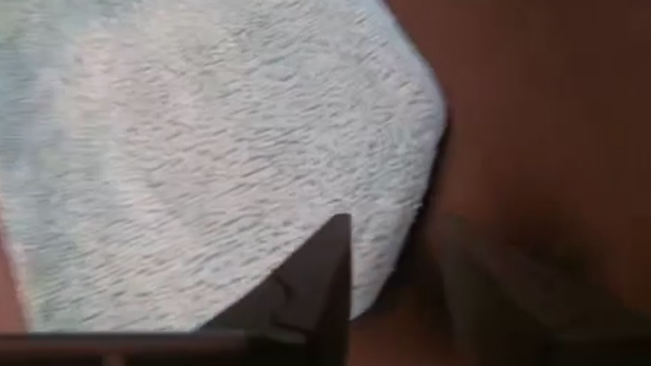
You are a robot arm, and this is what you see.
Tell me the distance from the camera to the spot at (436,184).
Answer:
0.138 m
How far is the spot at (407,155) away from the spot at (18,113)?
Answer:
0.160 m
Please report the distance between the lens and the spot at (18,113).
Answer:
0.195 m
Depth to the spot at (405,119), please.
Answer:
0.137 m
Which is closer to the camera if you compare the spot at (427,16) and the spot at (501,314)?
Answer:
The spot at (501,314)
If I'm looking through this camera, how far away is the spot at (407,155)?
Answer:
0.136 m
Can you measure the spot at (427,16) to the spot at (436,184)?
Answer:
0.054 m
depth of the spot at (512,239)
Answer:
0.129 m
